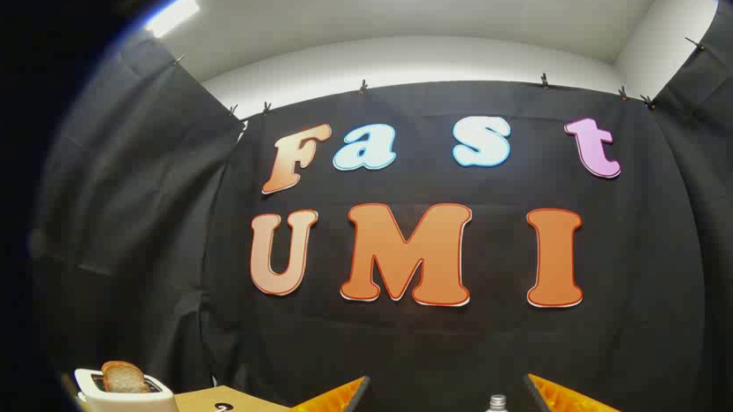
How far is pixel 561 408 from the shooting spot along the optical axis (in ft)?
0.217

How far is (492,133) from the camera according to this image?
94.9 centimetres

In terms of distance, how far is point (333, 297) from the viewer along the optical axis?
0.828 m

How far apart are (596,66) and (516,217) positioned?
1371 mm

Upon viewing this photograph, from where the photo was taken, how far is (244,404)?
57.7 cm

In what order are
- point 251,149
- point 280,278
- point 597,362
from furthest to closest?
1. point 251,149
2. point 280,278
3. point 597,362

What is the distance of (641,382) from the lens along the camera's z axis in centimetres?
37.0

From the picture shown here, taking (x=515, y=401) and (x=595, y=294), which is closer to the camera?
(x=515, y=401)

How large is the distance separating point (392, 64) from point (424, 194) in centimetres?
103.2

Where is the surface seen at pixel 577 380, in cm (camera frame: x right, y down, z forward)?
(52.3, 50.9, 46.5)

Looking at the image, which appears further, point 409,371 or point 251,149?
point 251,149

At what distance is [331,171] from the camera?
1090mm

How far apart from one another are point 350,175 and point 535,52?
134.4cm

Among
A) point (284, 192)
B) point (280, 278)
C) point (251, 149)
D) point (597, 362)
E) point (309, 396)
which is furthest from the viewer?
point (251, 149)

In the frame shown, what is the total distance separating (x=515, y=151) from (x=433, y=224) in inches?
16.26

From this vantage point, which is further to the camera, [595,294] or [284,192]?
[284,192]

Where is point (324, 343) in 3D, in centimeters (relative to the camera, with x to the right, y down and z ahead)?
(-15.1, 45.2, 77.4)

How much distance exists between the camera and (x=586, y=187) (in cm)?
73.3

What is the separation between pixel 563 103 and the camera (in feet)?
3.119

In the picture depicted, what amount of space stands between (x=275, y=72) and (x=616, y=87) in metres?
2.101

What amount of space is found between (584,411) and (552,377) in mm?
707

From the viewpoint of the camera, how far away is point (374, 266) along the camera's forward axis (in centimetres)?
82.6

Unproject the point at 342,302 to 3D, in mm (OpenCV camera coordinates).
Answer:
(-81, 316, 808)
